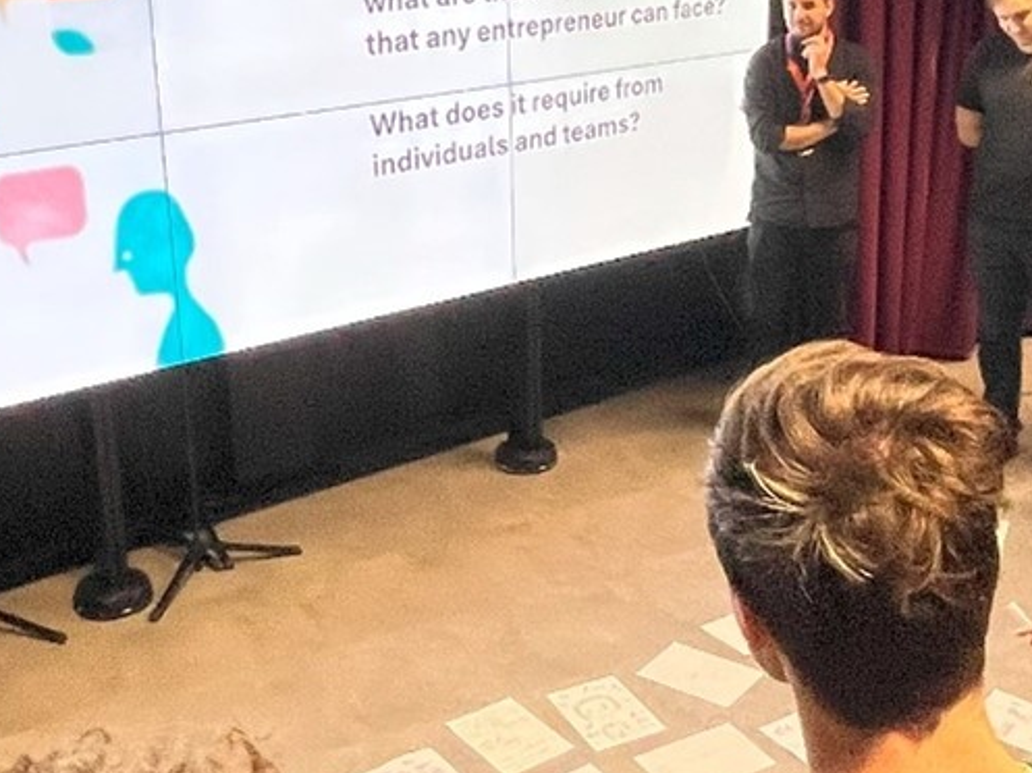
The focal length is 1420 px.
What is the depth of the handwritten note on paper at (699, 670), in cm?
315.2
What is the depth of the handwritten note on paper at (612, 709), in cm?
301.4
